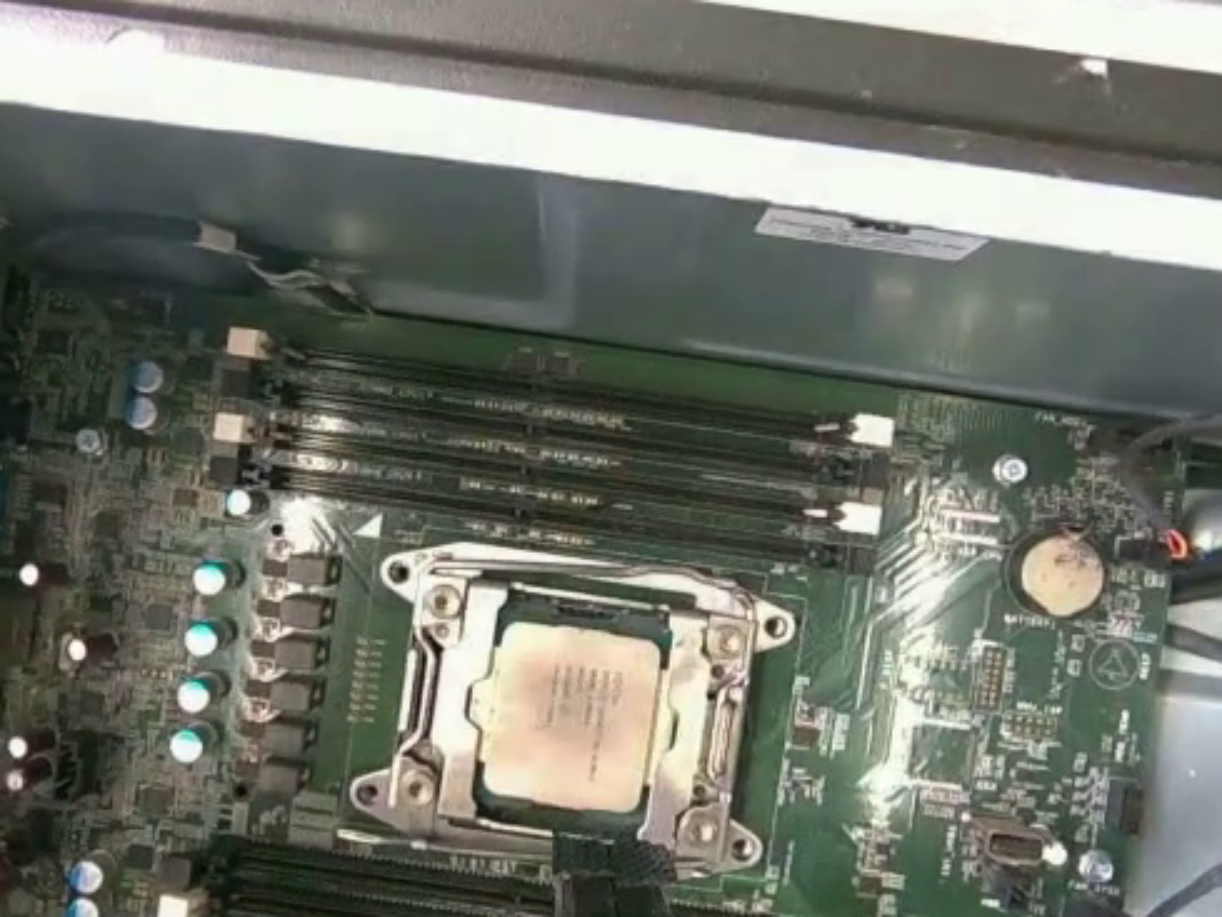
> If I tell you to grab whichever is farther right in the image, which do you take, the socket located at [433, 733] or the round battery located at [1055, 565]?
The round battery.
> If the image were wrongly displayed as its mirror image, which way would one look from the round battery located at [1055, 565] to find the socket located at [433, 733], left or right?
Right.
